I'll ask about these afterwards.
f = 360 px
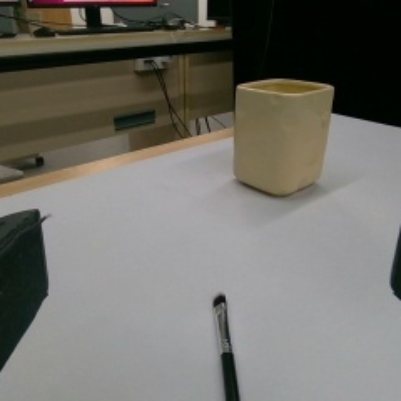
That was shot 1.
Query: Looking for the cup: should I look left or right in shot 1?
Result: Right
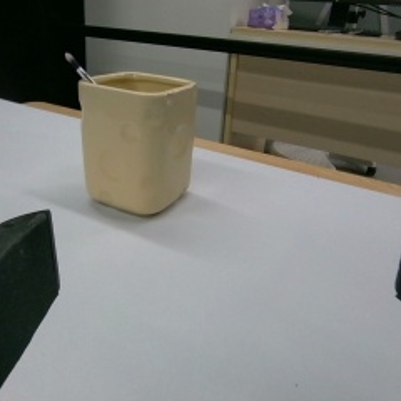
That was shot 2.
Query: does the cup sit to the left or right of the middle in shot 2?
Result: Left
